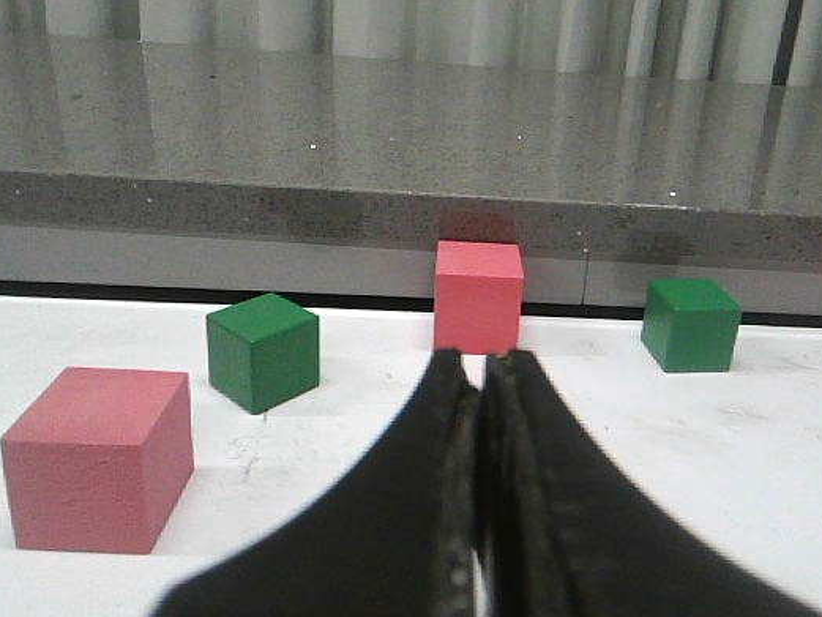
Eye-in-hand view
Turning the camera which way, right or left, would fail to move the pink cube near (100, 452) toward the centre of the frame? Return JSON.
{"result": "right"}
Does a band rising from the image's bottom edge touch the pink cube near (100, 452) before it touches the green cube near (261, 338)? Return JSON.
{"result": "yes"}
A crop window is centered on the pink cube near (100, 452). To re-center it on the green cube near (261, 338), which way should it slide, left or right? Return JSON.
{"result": "right"}
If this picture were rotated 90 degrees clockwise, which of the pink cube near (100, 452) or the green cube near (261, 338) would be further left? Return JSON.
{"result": "the pink cube"}
